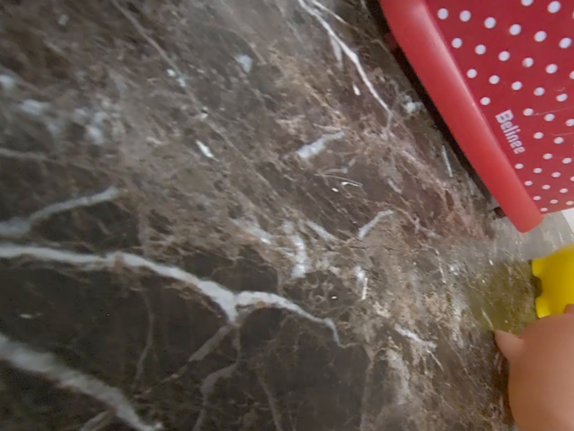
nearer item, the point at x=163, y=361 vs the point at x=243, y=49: The point at x=163, y=361
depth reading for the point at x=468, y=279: 287 mm
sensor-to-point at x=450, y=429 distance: 220 mm
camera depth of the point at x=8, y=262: 116 mm
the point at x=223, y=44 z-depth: 182 mm
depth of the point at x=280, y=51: 204 mm
